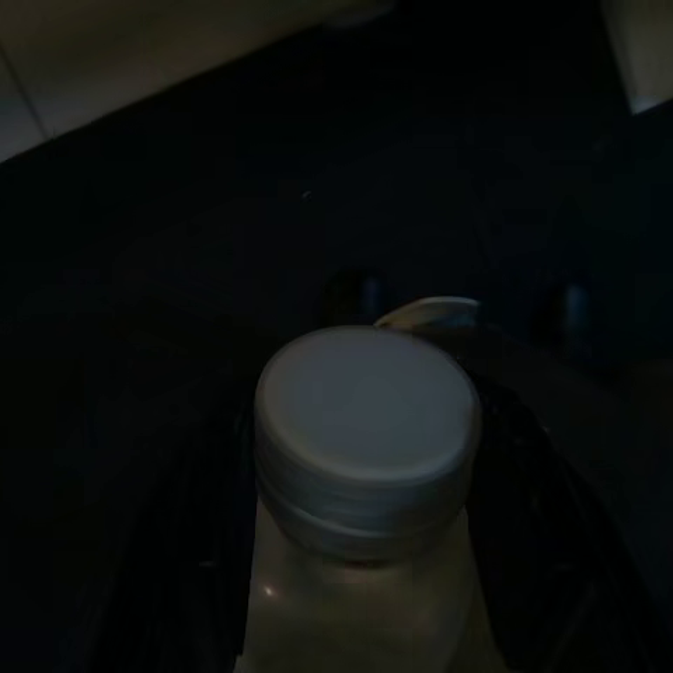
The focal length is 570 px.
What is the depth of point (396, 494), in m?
0.074
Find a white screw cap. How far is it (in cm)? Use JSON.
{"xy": [366, 426], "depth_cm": 7.9}
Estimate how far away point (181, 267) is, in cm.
54.4
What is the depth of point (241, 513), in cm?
7.6
